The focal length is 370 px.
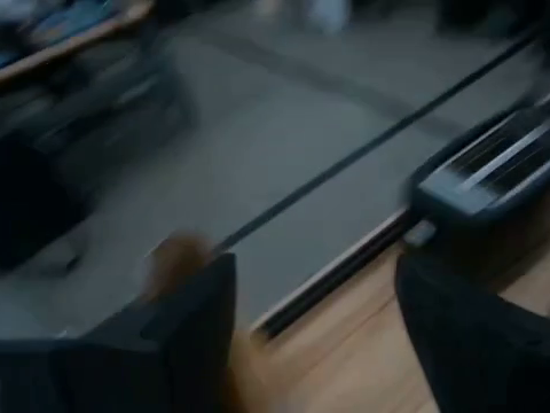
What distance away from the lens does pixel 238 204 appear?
6.563 ft

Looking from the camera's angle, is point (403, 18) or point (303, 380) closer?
point (303, 380)

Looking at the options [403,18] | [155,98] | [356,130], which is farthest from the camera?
[403,18]

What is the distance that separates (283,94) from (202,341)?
110.54 inches

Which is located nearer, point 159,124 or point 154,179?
point 154,179

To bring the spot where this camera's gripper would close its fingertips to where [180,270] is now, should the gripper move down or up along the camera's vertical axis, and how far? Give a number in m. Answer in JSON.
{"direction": "down", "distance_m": 0.027}

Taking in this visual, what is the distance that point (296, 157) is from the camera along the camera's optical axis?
2179 millimetres

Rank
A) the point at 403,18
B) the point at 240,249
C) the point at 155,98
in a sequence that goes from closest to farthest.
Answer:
1. the point at 240,249
2. the point at 155,98
3. the point at 403,18

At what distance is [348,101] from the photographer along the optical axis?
97.15 inches

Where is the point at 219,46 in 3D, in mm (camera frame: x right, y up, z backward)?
(-549, 1586, -3706)

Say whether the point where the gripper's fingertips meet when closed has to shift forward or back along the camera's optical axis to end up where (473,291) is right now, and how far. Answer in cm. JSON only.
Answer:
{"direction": "back", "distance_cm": 3.1}

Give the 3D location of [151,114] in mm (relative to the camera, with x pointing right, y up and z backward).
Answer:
(-969, 727, -2963)

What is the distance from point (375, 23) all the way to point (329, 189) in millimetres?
2114

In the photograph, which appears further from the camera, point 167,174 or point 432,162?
point 167,174

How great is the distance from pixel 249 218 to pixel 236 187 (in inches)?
10.77

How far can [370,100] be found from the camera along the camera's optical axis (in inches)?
94.71

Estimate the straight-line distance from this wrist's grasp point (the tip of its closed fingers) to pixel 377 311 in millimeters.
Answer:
396

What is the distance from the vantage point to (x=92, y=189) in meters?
2.43

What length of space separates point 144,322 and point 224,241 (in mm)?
1802

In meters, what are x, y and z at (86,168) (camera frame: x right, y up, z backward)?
(-1.299, 0.265, -2.602)

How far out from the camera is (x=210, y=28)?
12.658 feet

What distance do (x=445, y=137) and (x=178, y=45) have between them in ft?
9.74

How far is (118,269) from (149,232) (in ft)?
0.81

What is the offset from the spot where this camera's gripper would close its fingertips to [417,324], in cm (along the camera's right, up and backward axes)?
(2.1, -0.9, 1.9)

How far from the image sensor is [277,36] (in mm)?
3594

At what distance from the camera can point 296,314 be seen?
0.49 metres

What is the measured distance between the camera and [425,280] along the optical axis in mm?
86
